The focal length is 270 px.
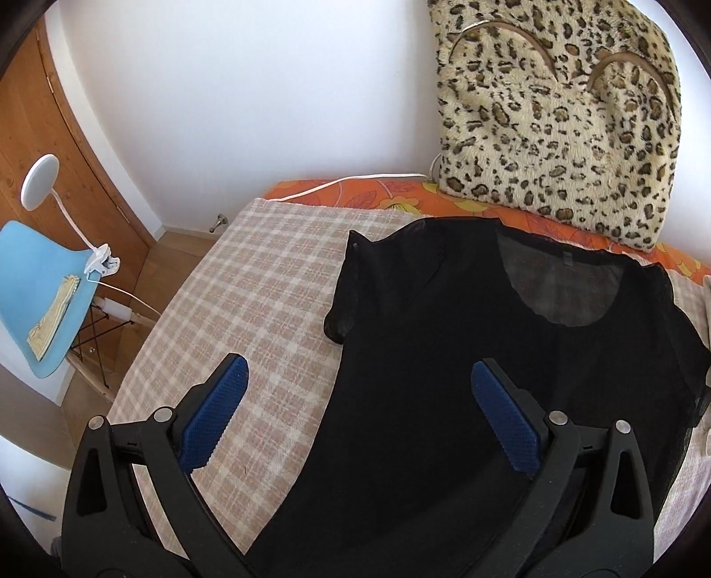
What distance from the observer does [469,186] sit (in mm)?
347

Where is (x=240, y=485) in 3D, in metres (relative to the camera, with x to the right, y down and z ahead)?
(-0.113, 0.198, 0.195)

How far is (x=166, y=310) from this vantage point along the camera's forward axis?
38.4cm

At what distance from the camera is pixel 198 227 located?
1.098 m

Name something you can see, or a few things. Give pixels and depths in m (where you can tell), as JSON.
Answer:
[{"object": "leopard-print cushion", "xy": [565, 129], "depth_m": 0.228}, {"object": "clip lamp", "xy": [40, 177]}, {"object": "blue chair", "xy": [40, 289]}, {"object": "orange flowered sheet", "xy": [400, 195], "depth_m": 0.405}]

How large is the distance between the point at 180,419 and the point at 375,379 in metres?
0.183

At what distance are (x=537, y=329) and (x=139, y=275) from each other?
5.606 ft

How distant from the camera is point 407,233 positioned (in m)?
0.323

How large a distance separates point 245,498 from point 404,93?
54.7cm

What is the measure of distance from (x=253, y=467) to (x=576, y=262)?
16.25 inches

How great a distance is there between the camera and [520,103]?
24.2cm

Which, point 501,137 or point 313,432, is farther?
point 501,137

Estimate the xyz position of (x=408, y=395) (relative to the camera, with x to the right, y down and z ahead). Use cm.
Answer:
(4.2, 9.5, 21.4)

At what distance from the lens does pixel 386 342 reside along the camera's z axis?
0.245 m

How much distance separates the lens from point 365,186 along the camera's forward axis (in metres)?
0.443

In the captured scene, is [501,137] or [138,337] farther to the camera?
[138,337]

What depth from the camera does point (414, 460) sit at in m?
0.178

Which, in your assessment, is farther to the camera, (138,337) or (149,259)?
(149,259)
